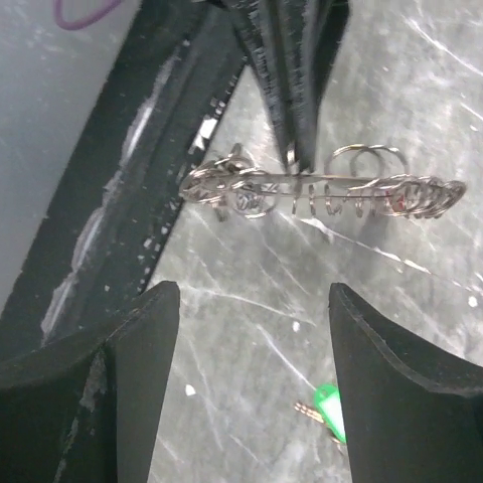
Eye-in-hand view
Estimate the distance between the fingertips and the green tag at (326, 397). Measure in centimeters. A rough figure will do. 24 cm, roughly.
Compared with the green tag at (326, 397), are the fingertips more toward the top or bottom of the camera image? The fingertips are nearer the top of the camera image than the green tag at (326, 397).
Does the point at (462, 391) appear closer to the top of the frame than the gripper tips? No.
